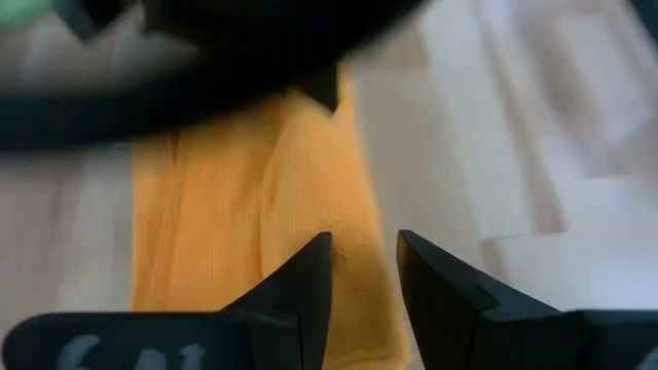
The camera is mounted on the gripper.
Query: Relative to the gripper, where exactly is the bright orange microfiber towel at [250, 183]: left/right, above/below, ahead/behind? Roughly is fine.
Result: left by 5 centimeters, up by 1 centimeter, forward by 4 centimeters
